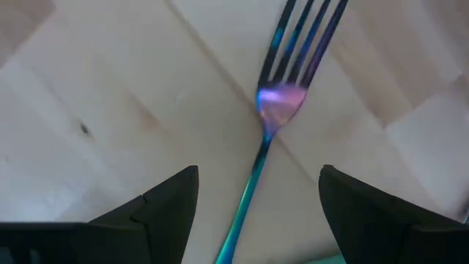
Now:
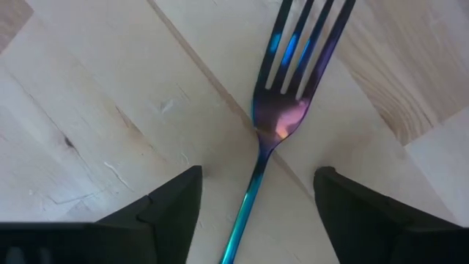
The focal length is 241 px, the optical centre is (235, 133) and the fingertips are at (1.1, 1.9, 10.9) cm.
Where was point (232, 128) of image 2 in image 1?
[238, 115]
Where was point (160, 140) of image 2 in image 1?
[173, 127]
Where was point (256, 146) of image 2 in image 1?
[260, 131]
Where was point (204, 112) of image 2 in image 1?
[213, 101]
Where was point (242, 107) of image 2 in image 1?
[247, 95]
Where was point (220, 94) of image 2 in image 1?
[229, 84]
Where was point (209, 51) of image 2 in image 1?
[221, 46]
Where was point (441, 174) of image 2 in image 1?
[414, 154]
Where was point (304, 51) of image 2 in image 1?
[303, 45]
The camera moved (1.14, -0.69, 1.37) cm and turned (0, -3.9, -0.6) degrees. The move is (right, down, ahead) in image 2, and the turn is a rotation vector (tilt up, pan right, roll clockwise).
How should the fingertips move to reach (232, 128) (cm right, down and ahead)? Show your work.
Match in image 1: (238, 115)
Lens distortion: small
Corrected for the turn = (238, 115) rotated by (0, 3.9, 0.6) degrees = (255, 115)
Disparity in x = 255 - 232 = 23 px
Pixels from centre = 255 - 235 = 20 px
Depth = (focal length * move right - pixels from centre * move ahead) / disparity = (241 * 1.14 - 20 * 1.37) / 23 = (274.74 - 27.4) / 23 = 247.34 / 23 = 10.8 cm
Right of the camera = (x - centre x) * depth / focal length = (232 - 235) * 10.8 / 241 = -0.1 cm
Down from the camera = (y - centre y) * depth / focal length = (128 - 133) * 10.8 / 241 = -0.2 cm
Offset = (right, down, depth) - fingertips = (-0.1, -0.2, 10.8) - (1.1, 1.9, 10.9) = (-1.2, -2.1, -0.1) cm
Between the fingers? no
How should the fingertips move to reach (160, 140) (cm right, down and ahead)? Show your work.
Match in image 1: (173, 127)
Lens distortion: small
Corrected for the turn = (173, 127) rotated by (0, 3.9, 0.6) degrees = (190, 127)
Disparity in x = 190 - 160 = 30 px
Pixels from centre = 190 - 235 = -45 px
Depth = (focal length * move right - pixels from centre * move ahead) / disparity = (241 * 1.14 - (-45) * 1.37) / 30 = (274.74 - (-61.65)) / 30 = 336.39 / 30 = 11.2 cm
Right of the camera = (x - centre x) * depth / focal length = (160 - 235) * 11.2 / 241 = -3.5 cm
Down from the camera = (y - centre y) * depth / focal length = (140 - 133) * 11.2 / 241 = 0.3 cm
Offset = (right, down, depth) - fingertips = (-3.5, 0.3, 11.2) - (1.1, 1.9, 10.9) = (-4.6, -1.6, 0.3) cm
Between the fingers? maybe
